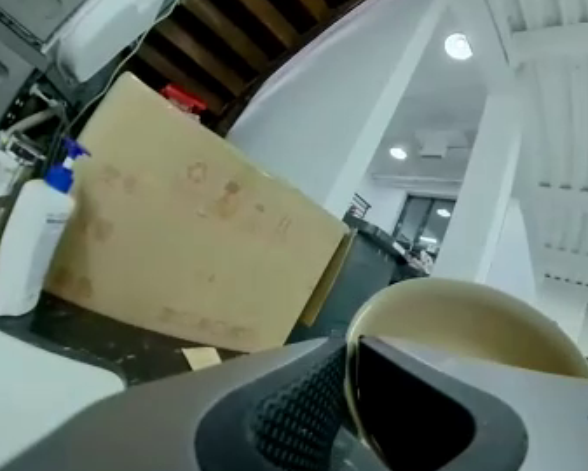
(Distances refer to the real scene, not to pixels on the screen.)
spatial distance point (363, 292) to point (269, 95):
1.72m
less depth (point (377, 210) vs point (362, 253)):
point (362, 253)
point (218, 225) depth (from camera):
0.45m
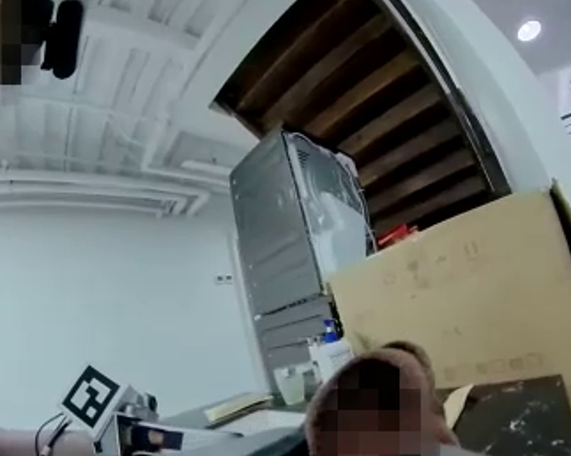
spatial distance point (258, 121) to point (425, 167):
1.38m
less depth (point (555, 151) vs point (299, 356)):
point (555, 151)
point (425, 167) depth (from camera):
2.05m
